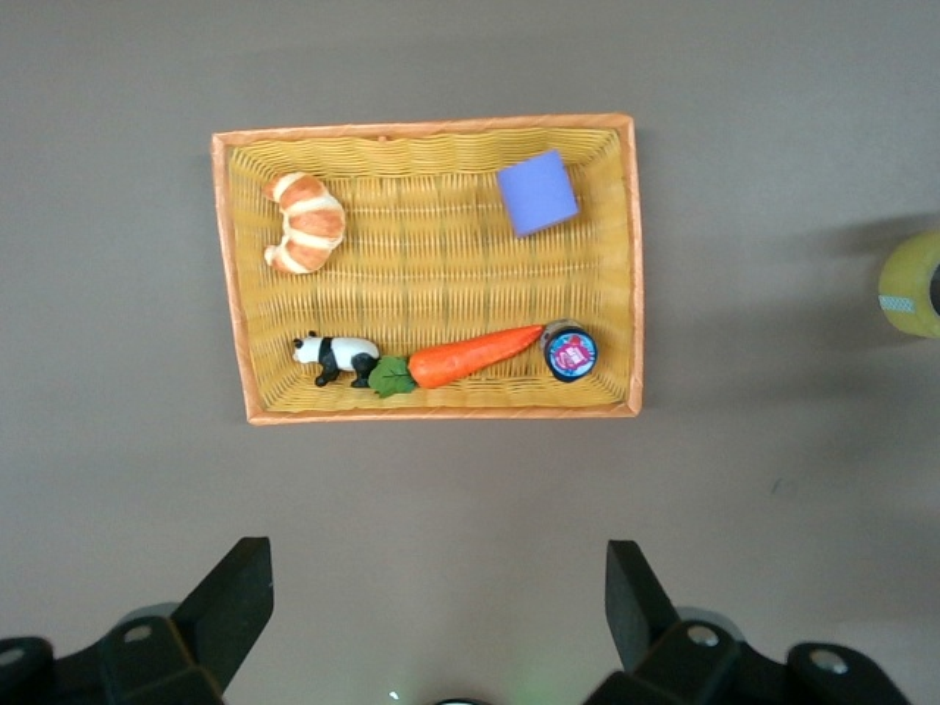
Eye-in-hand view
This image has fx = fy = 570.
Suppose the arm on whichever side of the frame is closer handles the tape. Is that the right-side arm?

yes

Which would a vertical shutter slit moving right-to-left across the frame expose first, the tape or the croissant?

the tape

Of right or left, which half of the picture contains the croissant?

left

